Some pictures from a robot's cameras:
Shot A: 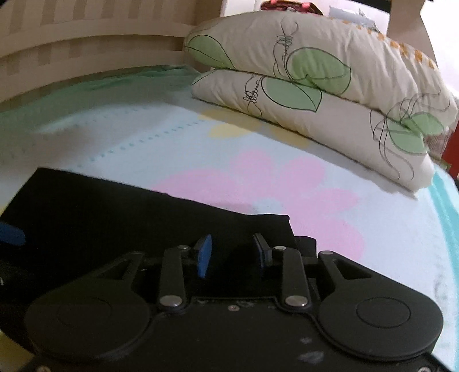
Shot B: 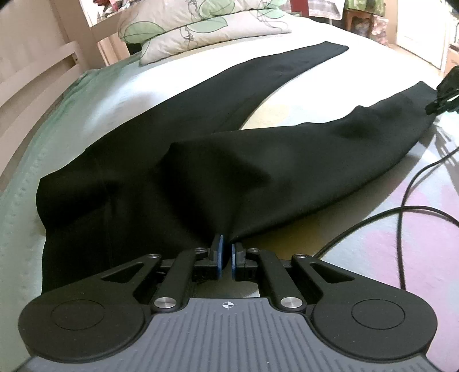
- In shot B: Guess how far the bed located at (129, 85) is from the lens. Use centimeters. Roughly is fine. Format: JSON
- {"result_cm": 54}
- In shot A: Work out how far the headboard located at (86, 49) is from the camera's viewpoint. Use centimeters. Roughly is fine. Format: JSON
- {"result_cm": 50}
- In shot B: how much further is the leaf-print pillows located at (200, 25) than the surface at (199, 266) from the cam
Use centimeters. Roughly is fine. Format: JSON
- {"result_cm": 49}
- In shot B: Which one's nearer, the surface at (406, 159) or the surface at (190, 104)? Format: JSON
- {"result": "surface at (406, 159)"}
